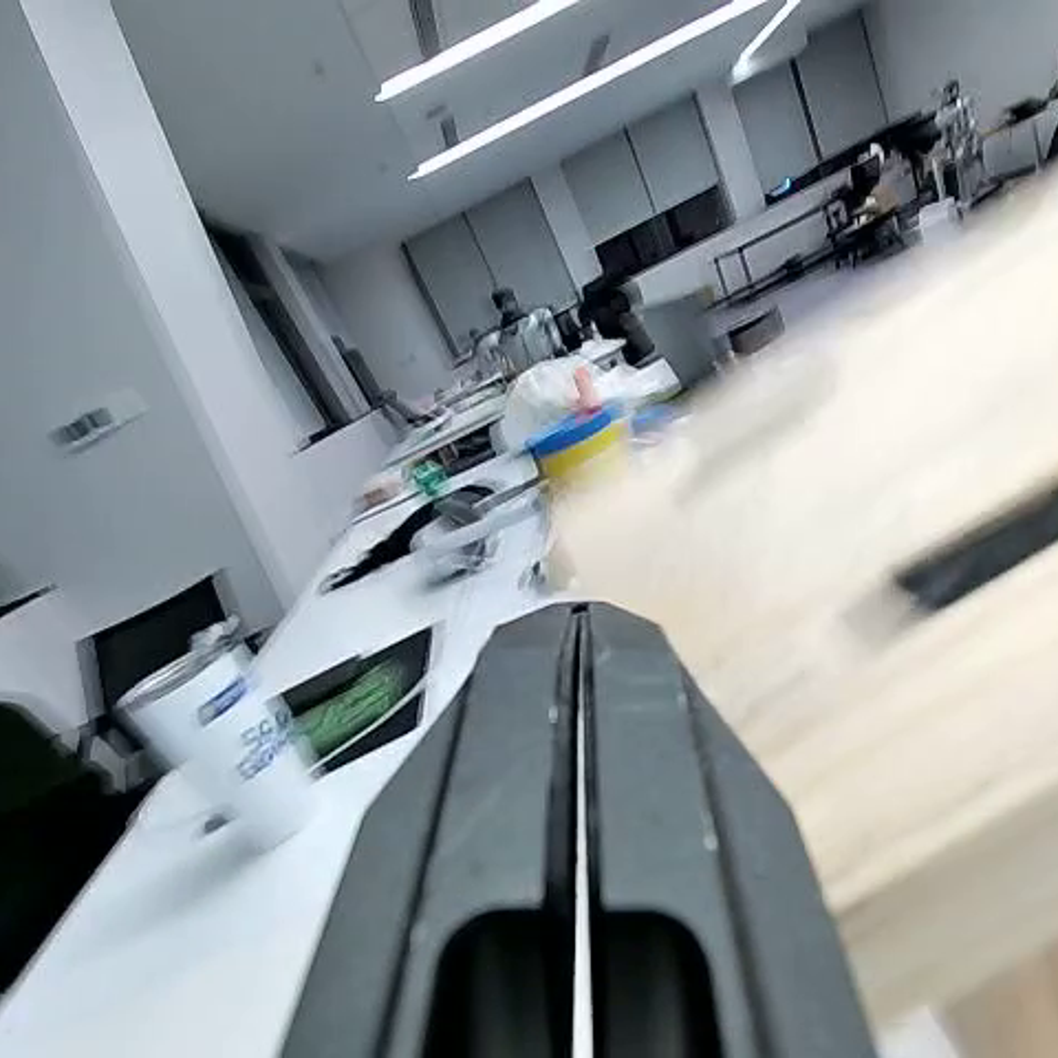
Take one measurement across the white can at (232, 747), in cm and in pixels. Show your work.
True size ~ 17.5 cm
Edges: (172, 666), (296, 832)
Size in pixels = sqrt((296 - 172)**2 + (832 - 666)**2) = 207 px
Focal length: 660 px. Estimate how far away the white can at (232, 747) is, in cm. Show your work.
Depth = focal length * true size / size in pixels = 660 * 17.5 / 207 = 55.8 cm
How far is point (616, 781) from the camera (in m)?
0.06
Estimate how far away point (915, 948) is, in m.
0.10
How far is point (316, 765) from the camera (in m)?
0.67
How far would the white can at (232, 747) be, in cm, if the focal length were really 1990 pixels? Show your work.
Depth = focal length * true size / size in pixels = 1990 * 17.5 / 207 = 168.2 cm
